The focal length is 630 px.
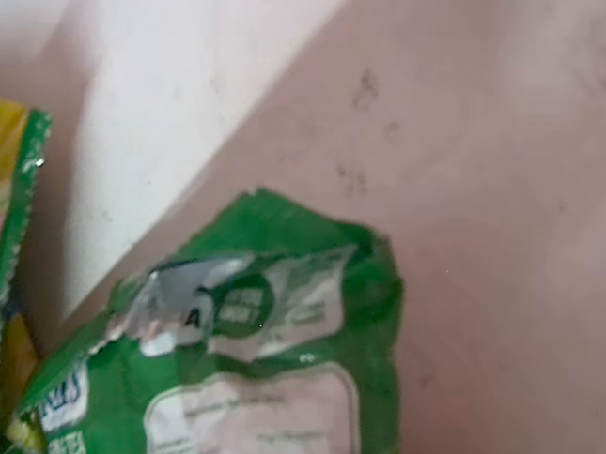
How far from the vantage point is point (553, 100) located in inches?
3.37

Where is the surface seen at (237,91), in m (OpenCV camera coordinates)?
(-0.013, -0.024, 0.123)

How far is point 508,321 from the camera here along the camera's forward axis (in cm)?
9.4

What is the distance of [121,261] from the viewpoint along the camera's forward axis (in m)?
0.157

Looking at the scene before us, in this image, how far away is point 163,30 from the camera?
13.5cm

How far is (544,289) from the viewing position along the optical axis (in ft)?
0.295

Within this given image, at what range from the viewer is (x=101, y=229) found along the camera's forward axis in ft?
0.531

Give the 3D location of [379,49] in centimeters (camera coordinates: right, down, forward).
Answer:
(1.2, -2.6, 10.2)

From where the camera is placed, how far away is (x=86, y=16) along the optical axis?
152 millimetres

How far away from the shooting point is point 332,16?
0.107 m

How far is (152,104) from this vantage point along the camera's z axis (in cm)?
14.1

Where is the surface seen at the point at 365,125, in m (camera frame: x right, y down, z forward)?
(0.010, -0.015, 0.105)
